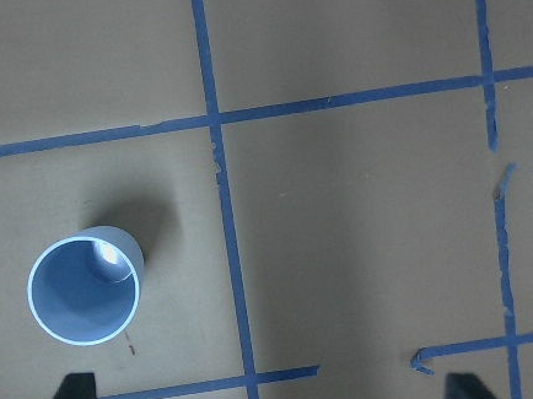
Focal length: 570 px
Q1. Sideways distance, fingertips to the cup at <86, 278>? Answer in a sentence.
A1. I need to move sideways to line up with the cup at <86, 278>, and the move is 0.134 m left.

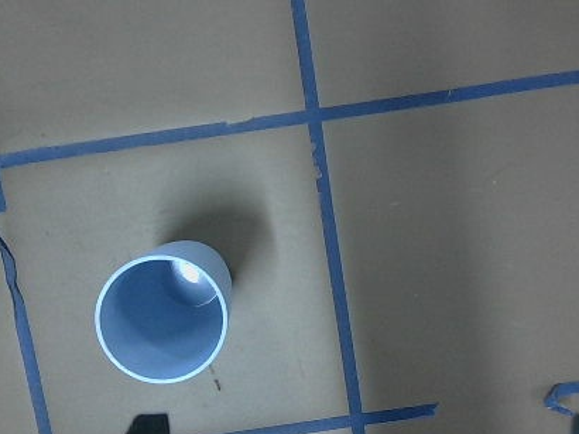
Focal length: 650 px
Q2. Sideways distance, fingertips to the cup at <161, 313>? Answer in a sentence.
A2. I need to move sideways to line up with the cup at <161, 313>, and the move is 0.128 m left.

